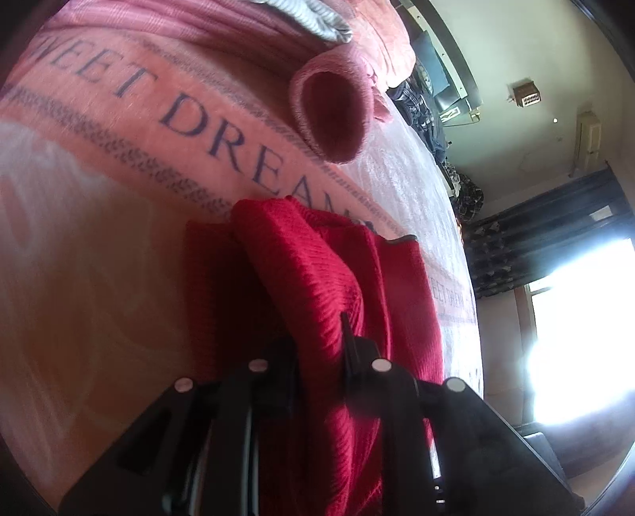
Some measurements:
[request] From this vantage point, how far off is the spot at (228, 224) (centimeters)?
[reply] 13.2 cm
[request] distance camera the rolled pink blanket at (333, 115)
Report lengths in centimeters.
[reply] 19.5 cm
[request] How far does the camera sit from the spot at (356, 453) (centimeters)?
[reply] 9.9 cm
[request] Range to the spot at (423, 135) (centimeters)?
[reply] 110.6 cm
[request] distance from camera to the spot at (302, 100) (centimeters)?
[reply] 17.8 cm
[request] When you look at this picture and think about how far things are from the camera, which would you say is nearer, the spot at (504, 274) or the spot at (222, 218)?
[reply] the spot at (222, 218)
